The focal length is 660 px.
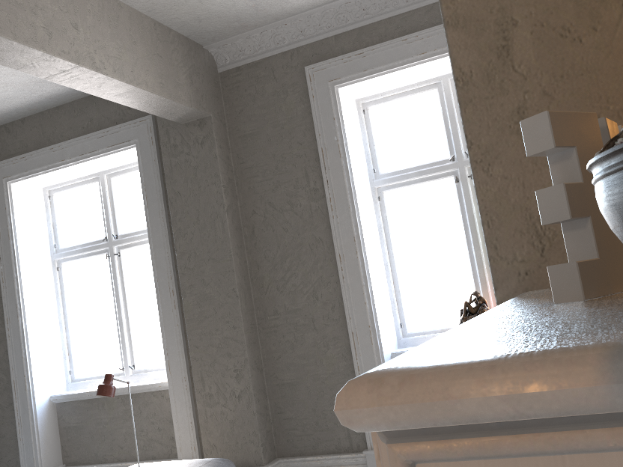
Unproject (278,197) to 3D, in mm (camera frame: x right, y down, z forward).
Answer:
(-239, -261, 4764)

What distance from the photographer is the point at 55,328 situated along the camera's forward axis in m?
5.94

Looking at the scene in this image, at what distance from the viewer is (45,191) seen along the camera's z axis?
6108mm

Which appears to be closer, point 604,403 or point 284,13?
point 604,403

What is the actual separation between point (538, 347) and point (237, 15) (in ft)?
14.8

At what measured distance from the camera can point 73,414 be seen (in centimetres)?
570

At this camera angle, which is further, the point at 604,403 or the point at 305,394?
the point at 305,394

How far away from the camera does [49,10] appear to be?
11.2 feet

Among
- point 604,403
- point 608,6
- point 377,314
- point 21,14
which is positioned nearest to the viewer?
point 604,403

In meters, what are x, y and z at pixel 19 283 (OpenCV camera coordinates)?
(-2.49, 0.42, 5.68)

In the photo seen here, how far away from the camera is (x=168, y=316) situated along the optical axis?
5.06m

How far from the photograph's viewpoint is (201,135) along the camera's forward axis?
4801 mm

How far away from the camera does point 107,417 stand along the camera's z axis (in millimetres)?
5557

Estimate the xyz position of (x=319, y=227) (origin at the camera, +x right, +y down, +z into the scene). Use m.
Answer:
(0.05, -0.04, 4.63)

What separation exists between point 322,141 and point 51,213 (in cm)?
291

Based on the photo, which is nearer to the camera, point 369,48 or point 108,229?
point 369,48

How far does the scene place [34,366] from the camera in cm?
564

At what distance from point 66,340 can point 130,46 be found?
10.1ft

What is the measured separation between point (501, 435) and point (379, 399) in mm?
46

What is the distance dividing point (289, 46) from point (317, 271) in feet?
5.34

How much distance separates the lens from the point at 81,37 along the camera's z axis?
3.61m

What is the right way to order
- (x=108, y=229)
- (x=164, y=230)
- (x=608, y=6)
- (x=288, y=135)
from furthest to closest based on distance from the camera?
(x=108, y=229)
(x=164, y=230)
(x=288, y=135)
(x=608, y=6)

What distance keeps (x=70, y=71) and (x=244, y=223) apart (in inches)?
66.9
